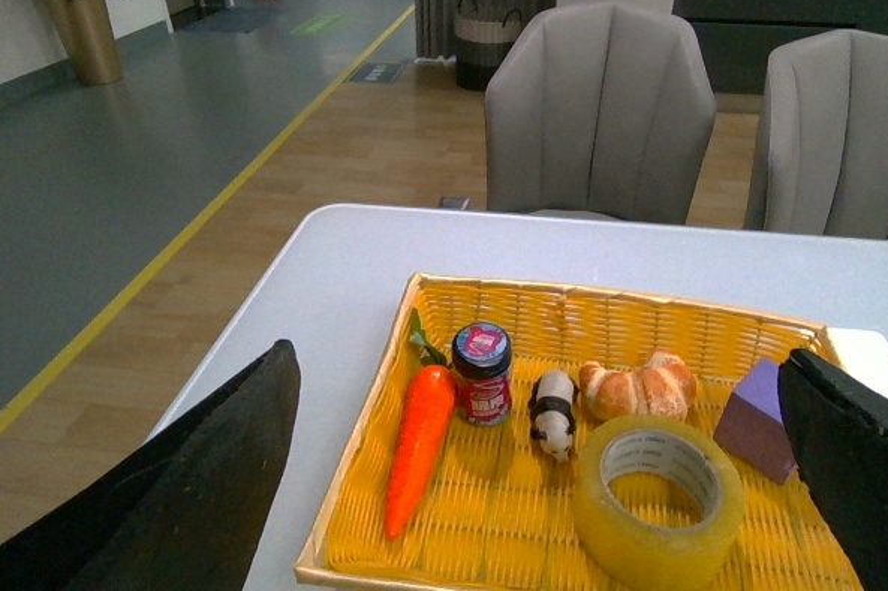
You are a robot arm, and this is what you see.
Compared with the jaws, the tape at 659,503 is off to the right.
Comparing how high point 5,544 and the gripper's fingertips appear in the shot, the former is lower.
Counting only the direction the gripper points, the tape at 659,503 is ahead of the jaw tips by 0.209 metres.
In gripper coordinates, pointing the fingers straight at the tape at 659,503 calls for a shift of 0.128 metres right and 0.324 metres down.
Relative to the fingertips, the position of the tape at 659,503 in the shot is lower.
